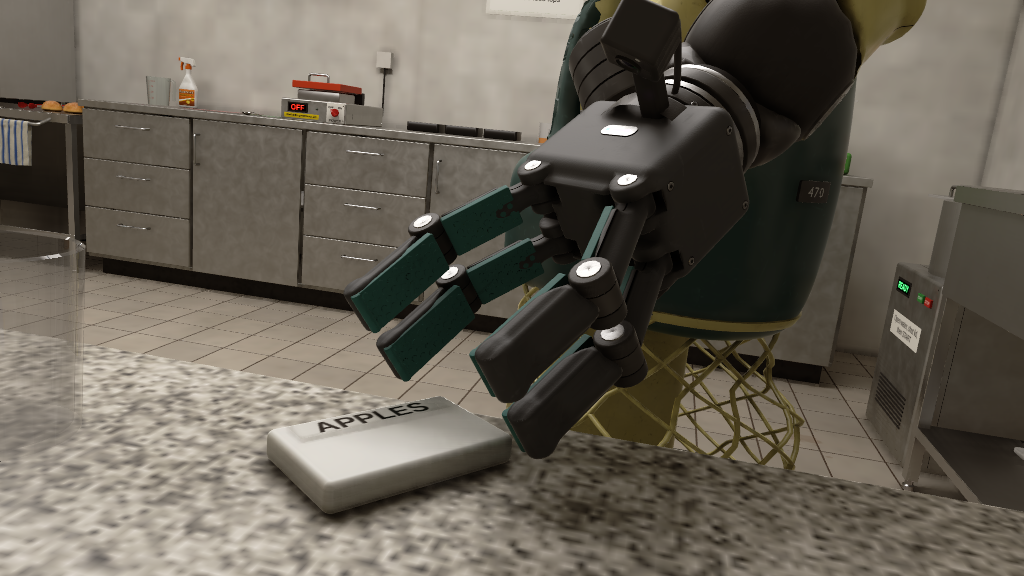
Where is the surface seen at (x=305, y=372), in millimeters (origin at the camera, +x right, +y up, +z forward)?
(-752, -308, 2634)

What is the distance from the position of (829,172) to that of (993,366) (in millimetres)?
1649

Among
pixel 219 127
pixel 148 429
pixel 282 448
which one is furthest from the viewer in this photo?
pixel 219 127

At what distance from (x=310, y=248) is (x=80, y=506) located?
3285mm

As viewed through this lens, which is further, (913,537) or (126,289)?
(126,289)

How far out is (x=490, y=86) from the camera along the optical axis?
379.0 cm

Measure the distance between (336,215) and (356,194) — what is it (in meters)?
0.14

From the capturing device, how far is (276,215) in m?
3.41

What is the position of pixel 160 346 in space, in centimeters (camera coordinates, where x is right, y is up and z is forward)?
(-134.1, -22.3, 276.0)

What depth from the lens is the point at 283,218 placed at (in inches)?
133.92

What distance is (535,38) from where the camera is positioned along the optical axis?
3.69 metres

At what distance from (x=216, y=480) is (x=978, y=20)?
3927mm

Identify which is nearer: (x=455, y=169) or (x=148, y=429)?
(x=148, y=429)

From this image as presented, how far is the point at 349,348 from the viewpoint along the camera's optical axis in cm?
295.3

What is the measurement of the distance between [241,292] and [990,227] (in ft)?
10.30

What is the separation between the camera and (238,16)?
402.9 cm

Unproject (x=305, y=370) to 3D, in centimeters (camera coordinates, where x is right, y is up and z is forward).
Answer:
(-75.8, -30.3, 265.4)

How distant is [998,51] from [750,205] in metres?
3.15

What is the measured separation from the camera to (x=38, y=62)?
406.1cm

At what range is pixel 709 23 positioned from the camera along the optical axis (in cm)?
36.0

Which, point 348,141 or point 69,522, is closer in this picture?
point 69,522

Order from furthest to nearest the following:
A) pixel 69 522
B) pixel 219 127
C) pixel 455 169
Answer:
pixel 219 127 → pixel 455 169 → pixel 69 522

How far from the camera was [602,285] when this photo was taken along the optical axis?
0.803ft
